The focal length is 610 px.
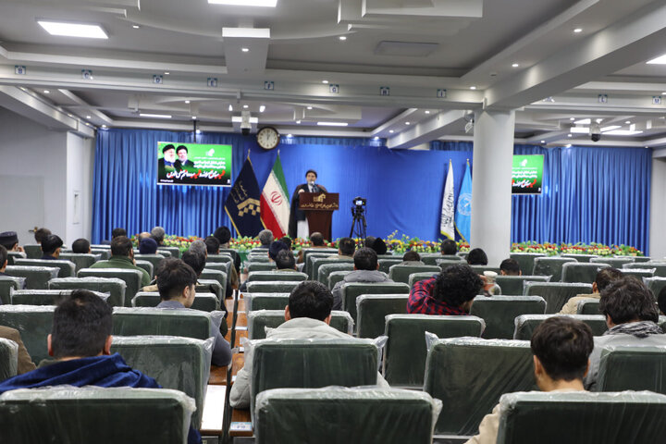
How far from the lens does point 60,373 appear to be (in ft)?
5.32

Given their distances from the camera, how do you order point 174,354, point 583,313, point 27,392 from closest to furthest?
point 27,392, point 174,354, point 583,313

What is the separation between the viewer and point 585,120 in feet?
42.8

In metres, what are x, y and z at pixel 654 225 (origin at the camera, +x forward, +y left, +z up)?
(16.91, -8.88, -0.09)

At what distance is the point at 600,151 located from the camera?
55.0 feet

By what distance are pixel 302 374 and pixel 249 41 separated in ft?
18.1

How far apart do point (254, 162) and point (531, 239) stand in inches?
307

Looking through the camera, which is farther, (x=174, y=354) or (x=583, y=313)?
(x=583, y=313)

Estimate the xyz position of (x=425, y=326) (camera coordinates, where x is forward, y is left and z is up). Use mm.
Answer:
(3023, -459, -519)

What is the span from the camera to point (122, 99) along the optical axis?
1208cm

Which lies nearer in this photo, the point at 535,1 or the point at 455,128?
the point at 535,1

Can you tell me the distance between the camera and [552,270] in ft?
25.4

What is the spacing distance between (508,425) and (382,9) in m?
4.82

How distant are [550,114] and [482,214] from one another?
4743mm

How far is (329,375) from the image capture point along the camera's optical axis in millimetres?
2150

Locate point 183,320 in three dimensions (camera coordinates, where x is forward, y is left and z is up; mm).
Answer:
(2723, 665, -438)

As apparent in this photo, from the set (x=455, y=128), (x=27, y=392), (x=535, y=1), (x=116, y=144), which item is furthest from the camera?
(x=116, y=144)

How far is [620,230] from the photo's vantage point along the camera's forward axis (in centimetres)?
1692

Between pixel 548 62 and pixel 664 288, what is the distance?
4.63 meters

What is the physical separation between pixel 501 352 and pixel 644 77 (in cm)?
789

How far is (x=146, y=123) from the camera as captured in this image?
15.4m

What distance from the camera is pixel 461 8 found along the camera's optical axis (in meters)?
5.64

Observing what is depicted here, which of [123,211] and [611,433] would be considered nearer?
[611,433]
